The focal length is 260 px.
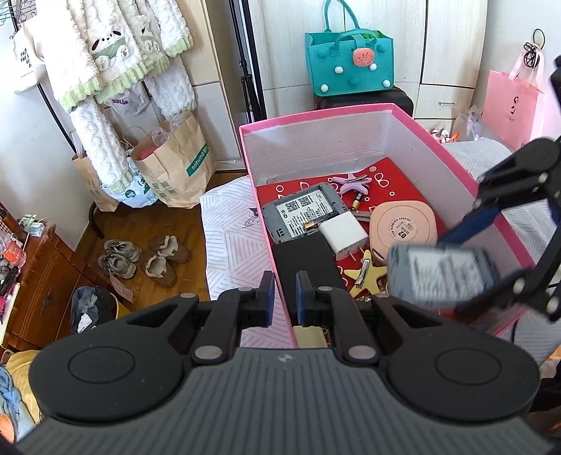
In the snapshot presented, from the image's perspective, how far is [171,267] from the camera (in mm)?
1047

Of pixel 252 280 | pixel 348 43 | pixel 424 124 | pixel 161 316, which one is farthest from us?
pixel 424 124

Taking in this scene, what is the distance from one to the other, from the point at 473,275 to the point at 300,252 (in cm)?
17.2

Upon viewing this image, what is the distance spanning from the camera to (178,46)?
29.11 inches

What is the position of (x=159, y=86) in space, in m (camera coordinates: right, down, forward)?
(-0.518, -0.556, 0.907)

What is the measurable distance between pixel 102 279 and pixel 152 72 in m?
0.81

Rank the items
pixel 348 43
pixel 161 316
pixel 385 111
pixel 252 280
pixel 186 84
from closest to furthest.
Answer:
pixel 161 316 → pixel 252 280 → pixel 385 111 → pixel 348 43 → pixel 186 84

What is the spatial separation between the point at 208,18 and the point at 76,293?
1.16 m

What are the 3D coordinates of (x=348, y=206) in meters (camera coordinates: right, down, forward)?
(0.083, -0.016, 0.324)

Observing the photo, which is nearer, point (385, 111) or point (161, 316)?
point (161, 316)

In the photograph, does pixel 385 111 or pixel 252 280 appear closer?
pixel 252 280

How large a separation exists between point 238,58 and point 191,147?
52.4 centimetres

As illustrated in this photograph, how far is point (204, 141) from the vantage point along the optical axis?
1095 millimetres

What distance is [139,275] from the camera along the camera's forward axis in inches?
41.81

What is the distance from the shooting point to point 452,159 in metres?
0.23

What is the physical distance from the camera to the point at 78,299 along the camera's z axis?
2.155 ft

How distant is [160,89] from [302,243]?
3.322ft

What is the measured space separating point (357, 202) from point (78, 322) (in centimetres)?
91.0

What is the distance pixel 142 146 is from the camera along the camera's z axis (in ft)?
3.22

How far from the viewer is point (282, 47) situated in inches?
32.91

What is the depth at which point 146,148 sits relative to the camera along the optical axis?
38.62 inches

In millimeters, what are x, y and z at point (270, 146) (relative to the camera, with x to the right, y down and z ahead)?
(-15, -89, 311)

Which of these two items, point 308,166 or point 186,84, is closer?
point 308,166
